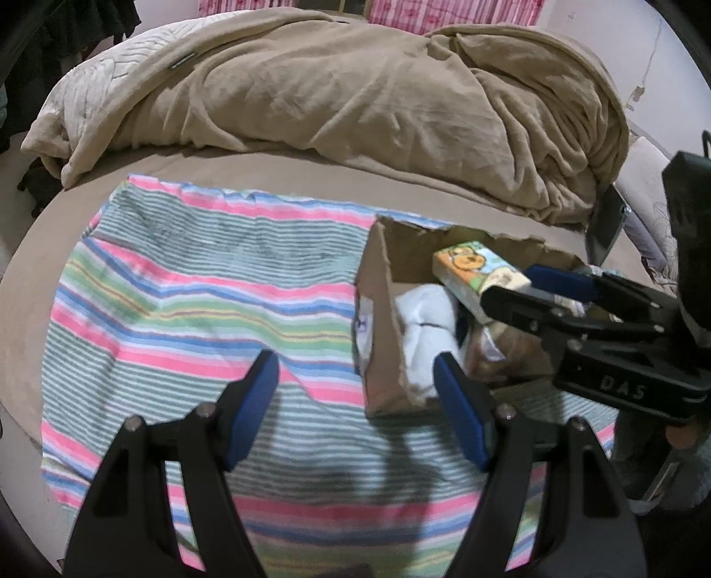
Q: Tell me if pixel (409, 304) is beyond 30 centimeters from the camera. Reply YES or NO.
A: NO
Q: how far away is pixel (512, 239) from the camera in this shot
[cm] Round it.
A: Somewhere near 21 centimeters.
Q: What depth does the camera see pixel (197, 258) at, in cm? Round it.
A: Somewhere near 22 centimeters.
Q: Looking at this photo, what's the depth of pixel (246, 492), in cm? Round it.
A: About 12 centimeters from the camera.
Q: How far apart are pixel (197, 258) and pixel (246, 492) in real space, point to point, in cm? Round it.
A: The distance is about 20 centimeters.
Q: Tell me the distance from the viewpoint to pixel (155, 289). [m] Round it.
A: Around 0.20 meters.
